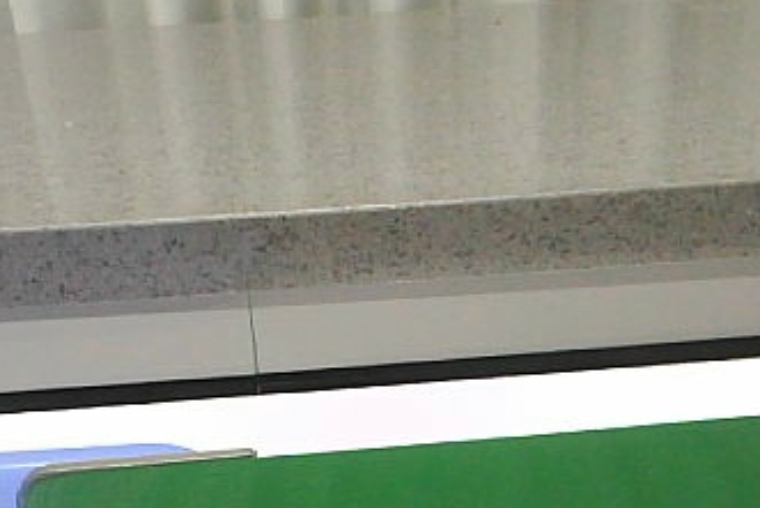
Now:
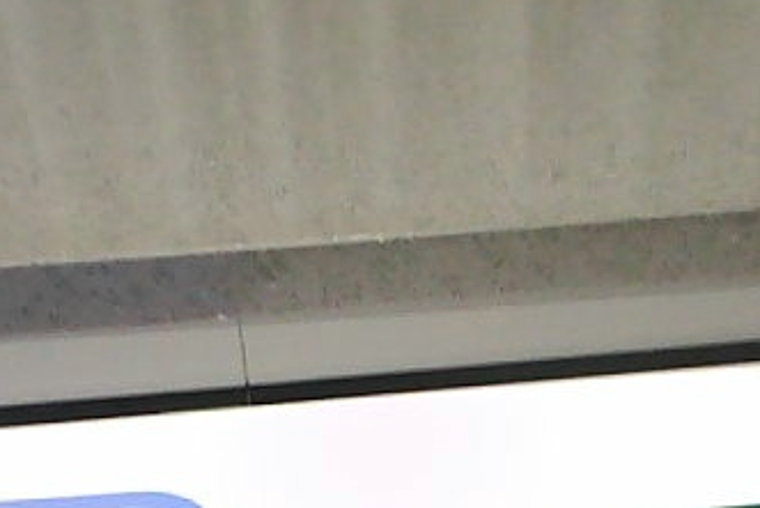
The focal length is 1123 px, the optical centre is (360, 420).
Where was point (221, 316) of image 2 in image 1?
[232, 290]
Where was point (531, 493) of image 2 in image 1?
hidden
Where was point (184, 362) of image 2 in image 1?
[193, 342]
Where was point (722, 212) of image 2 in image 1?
[737, 184]
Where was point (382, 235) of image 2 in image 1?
[395, 205]
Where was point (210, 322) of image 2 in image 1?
[220, 298]
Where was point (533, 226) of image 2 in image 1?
[547, 196]
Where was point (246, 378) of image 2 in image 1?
[258, 366]
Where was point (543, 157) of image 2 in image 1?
[555, 149]
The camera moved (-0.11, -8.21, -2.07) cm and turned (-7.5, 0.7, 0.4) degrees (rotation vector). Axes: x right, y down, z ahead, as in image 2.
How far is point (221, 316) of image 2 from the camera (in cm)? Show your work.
Same point in image 1: (232, 290)
Lens distortion: small
Without the rotation = (232, 290) rotated by (7.5, -0.7, -0.4) degrees = (213, 139)
Parallax in y = 139 - 316 = -177 px
Pixels from centre = 139 - 420 = -281 px
Depth = (focal length × move down - pixels from centre × move ahead) / parallax = (1123 × (-8.21) - (-281) × (-2.07)) / (-177) = (-9219.83 - 581.67) / (-177) = -9801.5 / (-177) = 55.4 cm
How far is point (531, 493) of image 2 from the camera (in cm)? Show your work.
Same point in image 1: hidden, so can't triangulate
Depth by eye ≈ 51.3 cm
